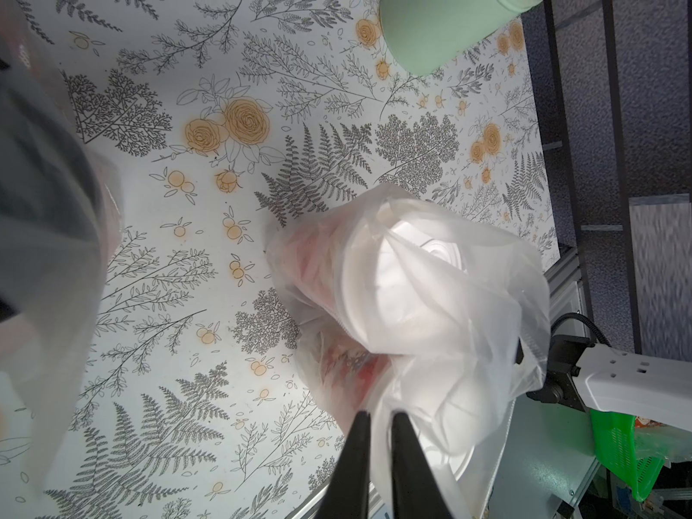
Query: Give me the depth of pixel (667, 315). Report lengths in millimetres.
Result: 493
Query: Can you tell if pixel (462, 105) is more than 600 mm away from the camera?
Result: no
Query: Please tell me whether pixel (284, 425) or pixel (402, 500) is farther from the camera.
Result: pixel (284, 425)
